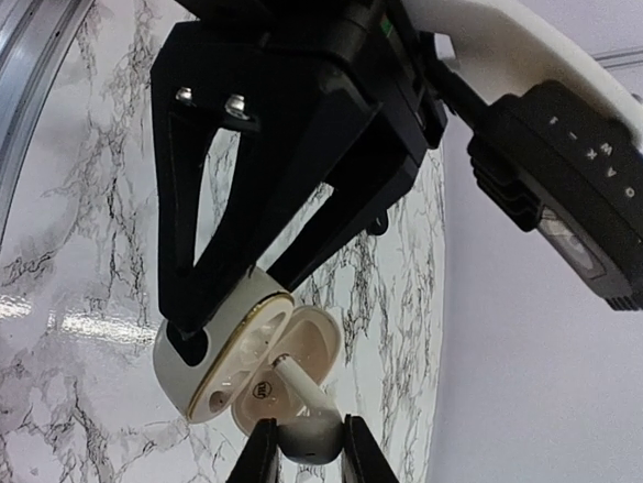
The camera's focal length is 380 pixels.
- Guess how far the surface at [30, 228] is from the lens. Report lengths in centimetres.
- 19.7 cm or so.
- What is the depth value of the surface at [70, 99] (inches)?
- It's roughly 8.7 in from the lens.
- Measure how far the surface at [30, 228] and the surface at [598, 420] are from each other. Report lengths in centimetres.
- I'd say 81.8 cm.
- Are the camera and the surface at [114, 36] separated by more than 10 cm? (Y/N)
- Y
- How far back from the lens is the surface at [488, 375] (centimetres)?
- Approximately 65.3 cm.
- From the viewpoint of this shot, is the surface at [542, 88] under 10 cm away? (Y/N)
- Y
